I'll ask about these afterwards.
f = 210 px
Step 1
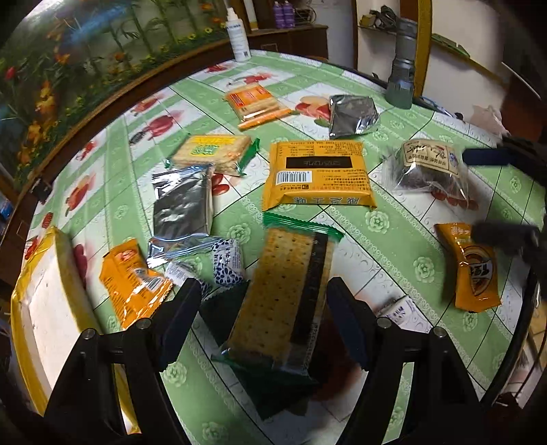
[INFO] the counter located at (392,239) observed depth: 0.145m
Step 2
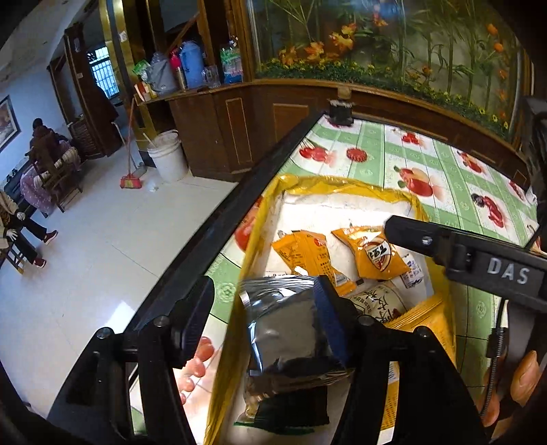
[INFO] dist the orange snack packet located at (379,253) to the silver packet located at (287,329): 0.126m
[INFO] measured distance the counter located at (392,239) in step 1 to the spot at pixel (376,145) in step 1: 0.118m
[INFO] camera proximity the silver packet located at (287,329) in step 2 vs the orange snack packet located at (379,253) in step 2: the silver packet
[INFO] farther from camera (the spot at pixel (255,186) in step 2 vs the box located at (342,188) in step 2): the spot at pixel (255,186) in step 2
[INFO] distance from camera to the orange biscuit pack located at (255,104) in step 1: 0.248m
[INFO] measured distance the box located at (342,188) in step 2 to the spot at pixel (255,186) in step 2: 0.121m
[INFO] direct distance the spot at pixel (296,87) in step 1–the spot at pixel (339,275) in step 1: 0.311m
